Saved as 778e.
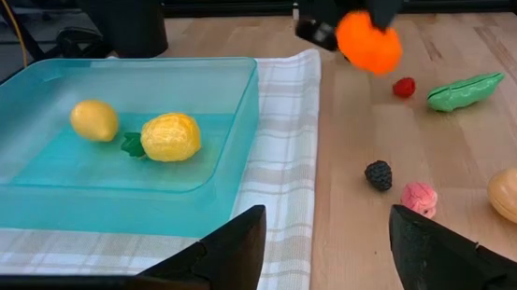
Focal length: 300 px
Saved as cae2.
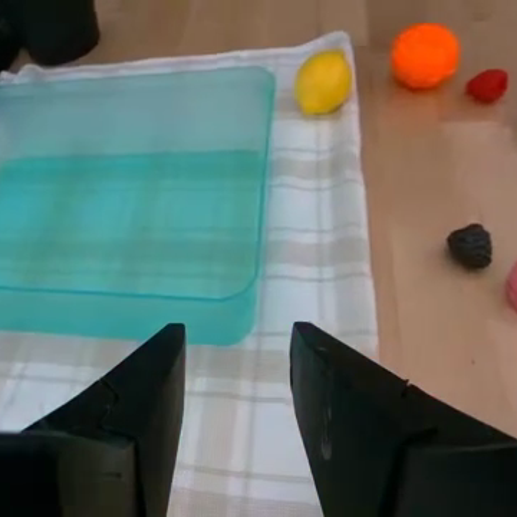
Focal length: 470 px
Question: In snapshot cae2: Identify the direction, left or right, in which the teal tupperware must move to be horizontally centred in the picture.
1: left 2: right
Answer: 2

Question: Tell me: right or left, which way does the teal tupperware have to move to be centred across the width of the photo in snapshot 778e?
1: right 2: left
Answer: 1

